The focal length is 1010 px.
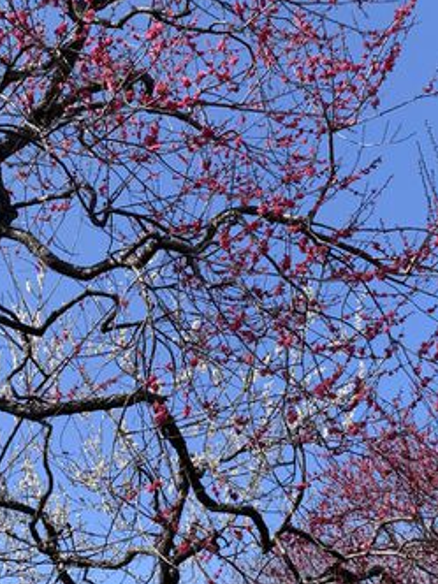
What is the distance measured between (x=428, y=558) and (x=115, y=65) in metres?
5.11

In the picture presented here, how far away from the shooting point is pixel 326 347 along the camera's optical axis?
15.8 feet

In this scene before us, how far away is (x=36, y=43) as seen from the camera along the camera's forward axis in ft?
15.4

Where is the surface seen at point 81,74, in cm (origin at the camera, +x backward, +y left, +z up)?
(-496, 68, 107)

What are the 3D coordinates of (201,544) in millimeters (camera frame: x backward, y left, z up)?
(-5644, 98, -1404)

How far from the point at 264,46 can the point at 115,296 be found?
152 cm

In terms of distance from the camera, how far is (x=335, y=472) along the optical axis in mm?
11821

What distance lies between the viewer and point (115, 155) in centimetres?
460

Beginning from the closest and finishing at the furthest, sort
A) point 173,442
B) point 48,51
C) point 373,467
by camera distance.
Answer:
point 48,51 → point 173,442 → point 373,467

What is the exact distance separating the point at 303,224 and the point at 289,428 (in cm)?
96

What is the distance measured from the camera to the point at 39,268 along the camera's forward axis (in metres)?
5.57

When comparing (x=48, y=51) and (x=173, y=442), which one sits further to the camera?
(x=173, y=442)

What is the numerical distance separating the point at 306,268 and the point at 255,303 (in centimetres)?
31

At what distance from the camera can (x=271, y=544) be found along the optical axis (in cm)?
559

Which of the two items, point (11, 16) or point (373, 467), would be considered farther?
point (373, 467)

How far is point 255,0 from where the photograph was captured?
5.19 meters

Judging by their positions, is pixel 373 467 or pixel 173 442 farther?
pixel 373 467

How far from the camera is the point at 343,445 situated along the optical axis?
199 inches

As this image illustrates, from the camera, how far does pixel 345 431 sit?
5095 mm

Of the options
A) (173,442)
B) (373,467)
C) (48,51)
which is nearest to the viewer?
(48,51)

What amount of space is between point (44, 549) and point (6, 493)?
799mm

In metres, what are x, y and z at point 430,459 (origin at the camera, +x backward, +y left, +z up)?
(-10.41, -2.17, -1.73)

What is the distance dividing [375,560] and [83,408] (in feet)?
17.6
